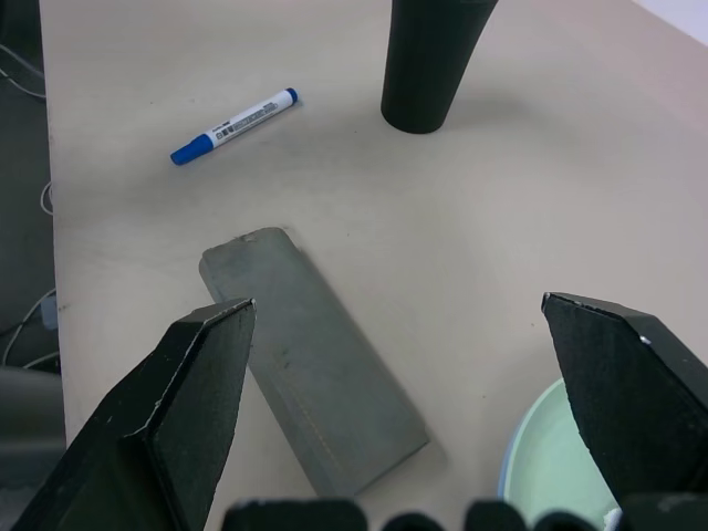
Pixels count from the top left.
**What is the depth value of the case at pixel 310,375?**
approximately 0.222 m

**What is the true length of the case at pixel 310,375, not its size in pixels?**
approximately 0.154 m

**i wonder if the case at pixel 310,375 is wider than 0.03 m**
yes

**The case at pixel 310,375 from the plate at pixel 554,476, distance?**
approximately 0.130 m

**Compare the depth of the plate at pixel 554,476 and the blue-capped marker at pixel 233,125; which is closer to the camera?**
the plate

